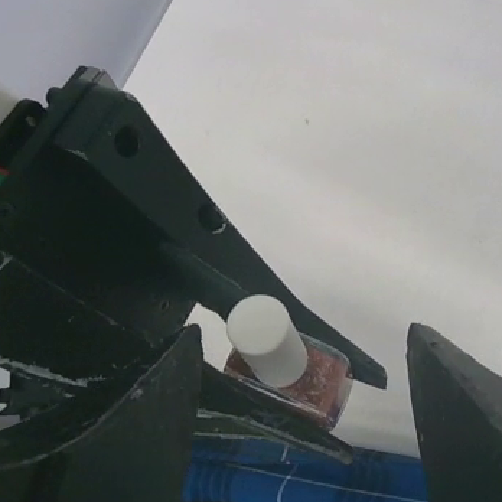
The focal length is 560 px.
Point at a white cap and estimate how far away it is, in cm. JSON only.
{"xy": [264, 335], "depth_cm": 13.6}
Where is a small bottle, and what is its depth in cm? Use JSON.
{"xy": [280, 361], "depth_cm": 14.3}
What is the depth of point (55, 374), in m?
0.136
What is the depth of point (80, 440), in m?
0.077
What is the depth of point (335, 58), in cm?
60.7
